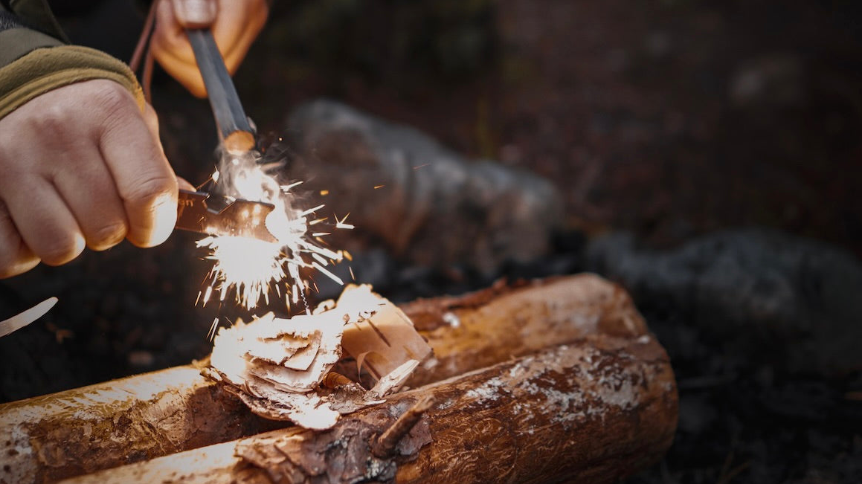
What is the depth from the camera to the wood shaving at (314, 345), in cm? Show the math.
Edge pixels: (214, 378), (407, 315)
Actual size parallel to the image plane ≈ 9.4 cm
Apparent size = sqrt((407 - 214)^2 + (378 - 315)^2) = 203 px
Focal length ≈ 1530 px
Depth = focal length * actual size / apparent size = 1530 * 9.4 / 203 = 70.8 cm
